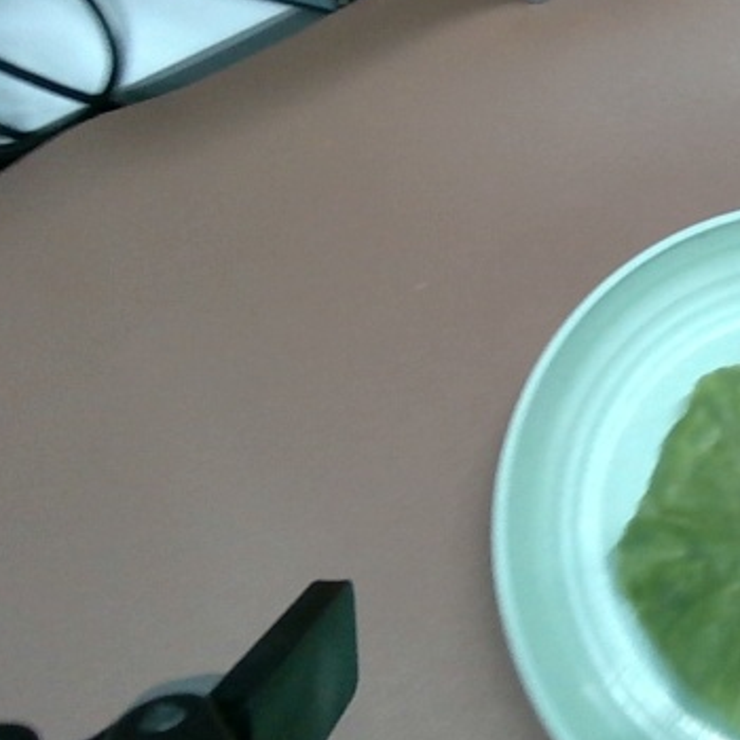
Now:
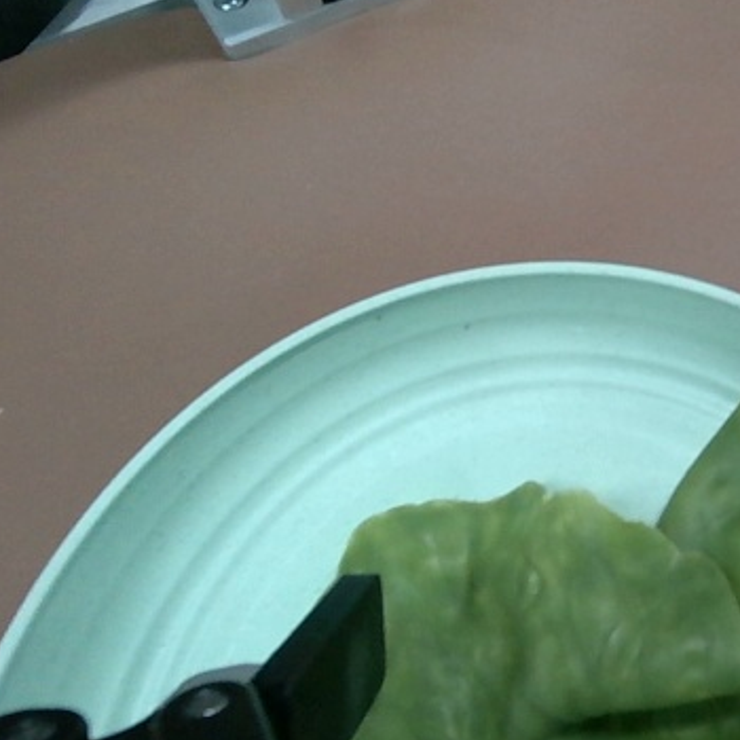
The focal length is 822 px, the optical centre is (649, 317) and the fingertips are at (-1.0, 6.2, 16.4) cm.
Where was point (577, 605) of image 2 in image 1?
out of view
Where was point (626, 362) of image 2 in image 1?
out of view
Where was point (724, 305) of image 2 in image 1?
out of view
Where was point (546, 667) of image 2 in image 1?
out of view
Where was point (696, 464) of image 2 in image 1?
out of view
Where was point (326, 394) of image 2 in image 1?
[664, 288]
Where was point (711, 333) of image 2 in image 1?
out of view
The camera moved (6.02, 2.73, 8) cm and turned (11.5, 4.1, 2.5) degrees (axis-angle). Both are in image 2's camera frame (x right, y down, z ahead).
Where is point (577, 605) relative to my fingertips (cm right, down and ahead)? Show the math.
Same point in image 1: out of view, so can't triangulate
Depth: about 15.7 cm
Right of the camera = (x - centre x) * depth / focal length = (577 - 649) * 15.7 / 822 = -1.4 cm
Down from the camera = (y - centre y) * depth / focal length = (605 - 317) * 15.7 / 822 = 5.5 cm
From the fingertips = (right, down, depth) - fingertips = (-1.4, 5.5, 15.7) - (-1.0, 6.2, 16.4) = (-0.4, -0.7, -0.7) cm
Would the fingertips close on that exact spot? yes
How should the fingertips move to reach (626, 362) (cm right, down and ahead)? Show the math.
Same point in image 1: out of view, so can't triangulate
Depth: about 19.8 cm
Right of the camera = (x - centre x) * depth / focal length = (626 - 649) * 19.8 / 822 = -0.6 cm
Down from the camera = (y - centre y) * depth / focal length = (362 - 317) * 19.8 / 822 = 1.1 cm
From the fingertips = (right, down, depth) - fingertips = (-0.6, 1.1, 19.8) - (-1.0, 6.2, 16.4) = (0.4, -5.1, 3.4) cm
Would the fingertips close on that exact spot? no
